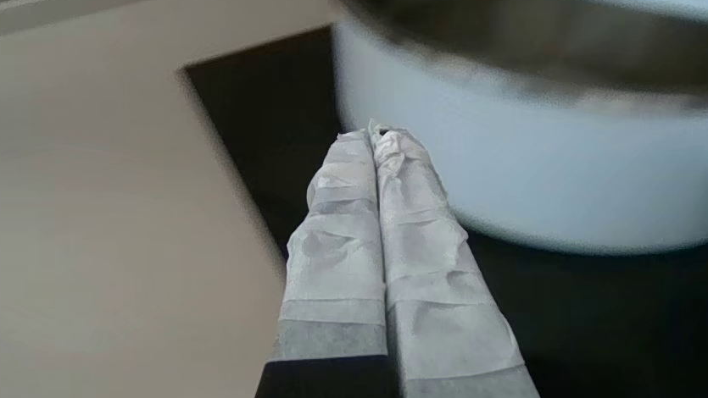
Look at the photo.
Give me the range from the camera to pixel (658,210).
[A] 0.409 m [B] 0.288 m
[B]

depth check: pixel (642,373) vs pixel (108,202), which is farther
[A] pixel (642,373) [B] pixel (108,202)
[B]

What's the camera's distance to pixel (158,192)?
[A] 0.262 m [B] 0.369 m
[B]

Find the distance between pixel (320,63) and pixel (108,202).
[A] 0.068 m [B] 0.147 m [C] 0.100 m [D] 0.215 m
[D]

Distance between pixel (158,192) and pixel (333,69) please
[A] 0.187 m [B] 0.100 m
[A]

For this image, determine the depth of pixel (320,63).
[A] 0.477 m [B] 2.067 m [C] 1.268 m [D] 0.778 m
[A]

